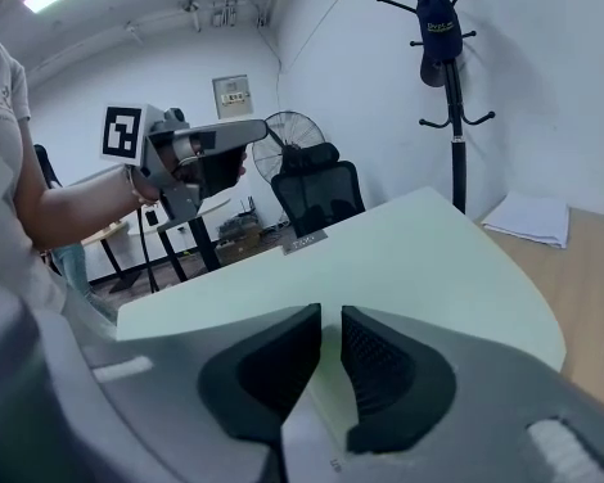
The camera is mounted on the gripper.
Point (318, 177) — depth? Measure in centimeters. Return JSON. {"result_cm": 108.5}
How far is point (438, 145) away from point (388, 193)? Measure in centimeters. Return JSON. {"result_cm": 47.3}
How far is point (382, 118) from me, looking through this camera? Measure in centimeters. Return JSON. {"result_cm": 93.0}
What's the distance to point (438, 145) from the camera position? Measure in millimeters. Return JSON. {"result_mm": 685}
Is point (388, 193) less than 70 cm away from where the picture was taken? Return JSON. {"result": false}
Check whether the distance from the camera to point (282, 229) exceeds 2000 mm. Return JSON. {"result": true}
